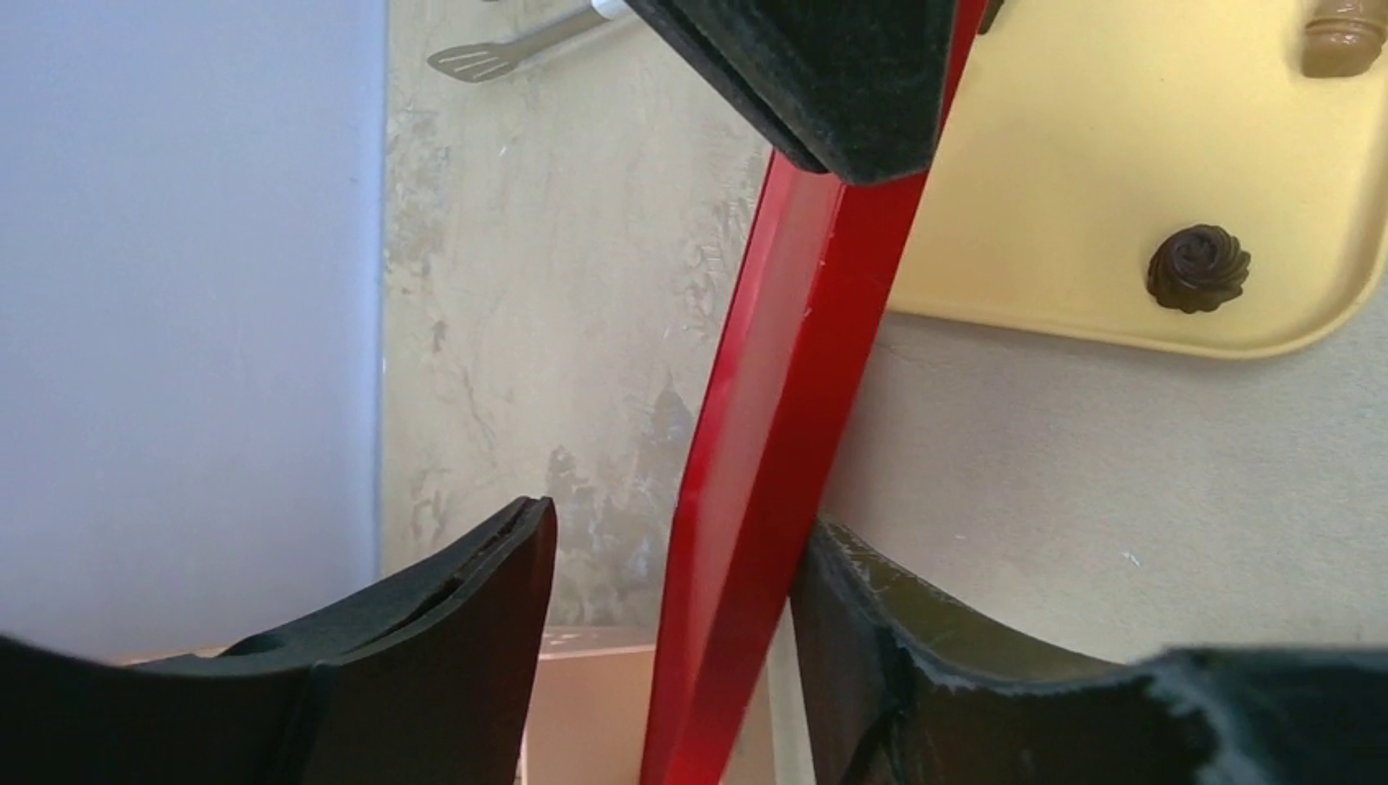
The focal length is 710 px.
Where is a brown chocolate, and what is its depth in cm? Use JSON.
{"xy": [1351, 53], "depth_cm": 22.0}
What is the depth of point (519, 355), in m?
0.44
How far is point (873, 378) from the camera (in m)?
0.31
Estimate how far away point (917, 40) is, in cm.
7.4
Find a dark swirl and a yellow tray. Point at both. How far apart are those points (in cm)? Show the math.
Dark swirl: at (1197, 270), depth ≈ 22.9 cm
Yellow tray: at (1144, 123), depth ≈ 25.8 cm
Difference in the image plane ≈ 6.0 cm
Depth difference = 25.8 - 22.9 = 2.9 cm
Distance = sqrt(difference in the image plane^2 + depth difference^2) = sqrt(6.0^2 + 2.9^2) = 6.7 cm
